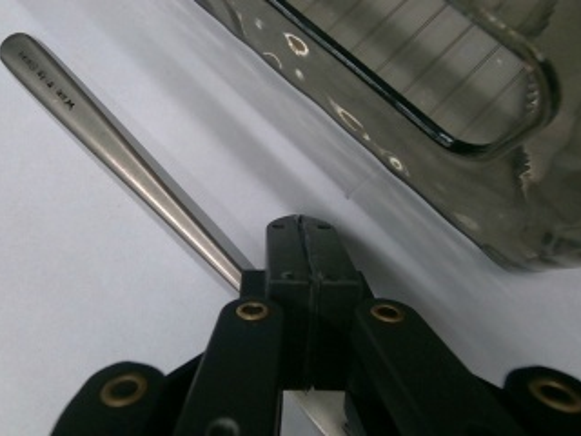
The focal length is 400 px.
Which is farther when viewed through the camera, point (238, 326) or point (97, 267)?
point (97, 267)

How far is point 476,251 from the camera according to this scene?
11.1 centimetres

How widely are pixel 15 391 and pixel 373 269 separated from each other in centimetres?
10.4

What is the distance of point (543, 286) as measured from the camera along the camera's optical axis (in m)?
0.109

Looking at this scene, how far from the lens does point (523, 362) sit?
0.347ft

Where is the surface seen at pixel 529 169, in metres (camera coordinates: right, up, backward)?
(0.041, 0.008, -0.071)

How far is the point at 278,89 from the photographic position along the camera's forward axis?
120 millimetres

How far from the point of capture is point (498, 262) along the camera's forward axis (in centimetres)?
10.9

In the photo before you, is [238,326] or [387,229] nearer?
[238,326]

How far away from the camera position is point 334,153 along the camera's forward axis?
0.116 metres

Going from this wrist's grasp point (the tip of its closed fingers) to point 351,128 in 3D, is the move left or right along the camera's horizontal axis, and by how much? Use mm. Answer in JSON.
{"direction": "right", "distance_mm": 18}

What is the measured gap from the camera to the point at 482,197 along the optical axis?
0.088 m

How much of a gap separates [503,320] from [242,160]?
0.271 feet

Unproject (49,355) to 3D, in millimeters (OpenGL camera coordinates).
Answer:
(-67, -38, -104)

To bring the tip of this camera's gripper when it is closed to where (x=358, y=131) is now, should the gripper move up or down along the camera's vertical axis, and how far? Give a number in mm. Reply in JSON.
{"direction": "up", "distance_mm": 32}

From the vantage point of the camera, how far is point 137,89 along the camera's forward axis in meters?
0.119

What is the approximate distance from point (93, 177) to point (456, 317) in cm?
11.0

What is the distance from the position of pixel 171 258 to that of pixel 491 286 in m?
0.087

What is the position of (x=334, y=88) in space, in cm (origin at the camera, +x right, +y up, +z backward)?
(1.1, 3.3, -10.0)

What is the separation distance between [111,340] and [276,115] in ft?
0.263

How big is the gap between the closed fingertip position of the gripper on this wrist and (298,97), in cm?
4.6

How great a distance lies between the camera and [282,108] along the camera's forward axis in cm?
11.9

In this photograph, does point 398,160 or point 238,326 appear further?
point 398,160

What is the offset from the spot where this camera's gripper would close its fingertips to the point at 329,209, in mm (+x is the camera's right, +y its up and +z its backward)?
(12, 11, 0)

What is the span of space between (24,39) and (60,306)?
0.285ft
